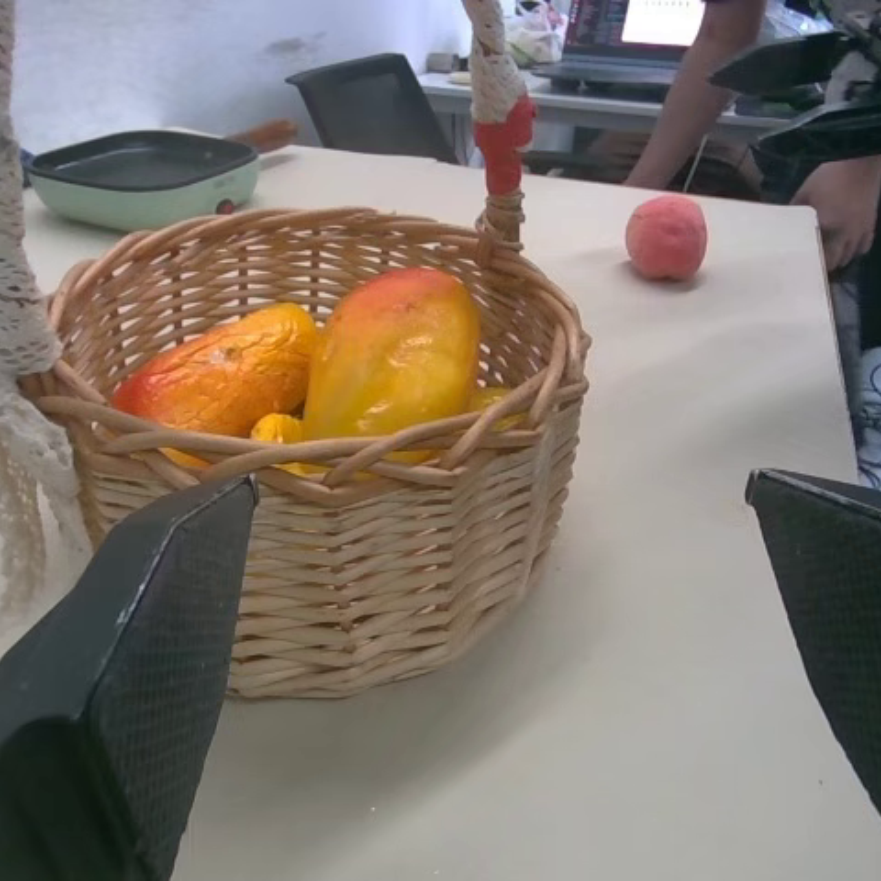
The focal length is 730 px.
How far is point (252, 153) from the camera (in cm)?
68.8
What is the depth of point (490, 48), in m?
0.23
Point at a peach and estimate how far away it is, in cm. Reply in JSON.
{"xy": [665, 237], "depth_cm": 53.8}
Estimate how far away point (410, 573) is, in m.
0.21
